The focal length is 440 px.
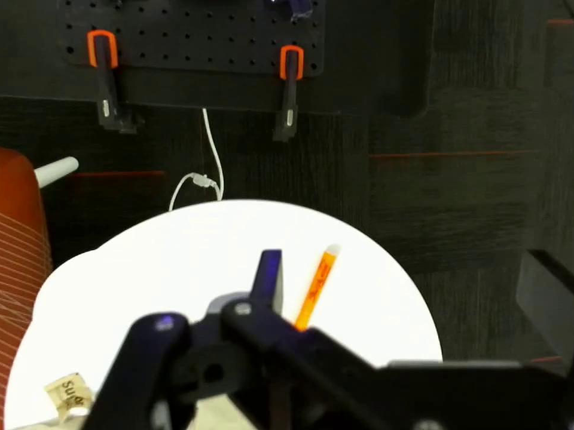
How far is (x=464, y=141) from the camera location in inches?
55.64

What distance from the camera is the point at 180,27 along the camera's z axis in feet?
1.666

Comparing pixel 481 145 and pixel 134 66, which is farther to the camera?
pixel 481 145

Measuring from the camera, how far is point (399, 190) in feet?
4.597

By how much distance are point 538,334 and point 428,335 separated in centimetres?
118.8

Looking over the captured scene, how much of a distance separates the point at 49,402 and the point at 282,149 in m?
0.907

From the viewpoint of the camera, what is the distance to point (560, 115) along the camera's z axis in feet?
4.781

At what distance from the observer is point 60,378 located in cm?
57.2

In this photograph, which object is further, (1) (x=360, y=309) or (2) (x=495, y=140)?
(2) (x=495, y=140)

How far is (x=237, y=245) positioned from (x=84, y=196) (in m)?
0.826

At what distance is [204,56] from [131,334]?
1.527 ft

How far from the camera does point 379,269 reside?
0.623 metres

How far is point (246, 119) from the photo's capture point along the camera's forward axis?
1.288 meters

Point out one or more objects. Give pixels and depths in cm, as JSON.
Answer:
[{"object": "orange marker", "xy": [317, 289], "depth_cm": 61.3}]

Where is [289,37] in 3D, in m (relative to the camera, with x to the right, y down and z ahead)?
(0.004, -0.212, 0.524)

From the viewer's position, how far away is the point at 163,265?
0.577 metres

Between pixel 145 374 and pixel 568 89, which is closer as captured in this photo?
pixel 145 374

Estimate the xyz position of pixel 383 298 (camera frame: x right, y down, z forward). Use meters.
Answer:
(0.141, 0.122, 0.632)
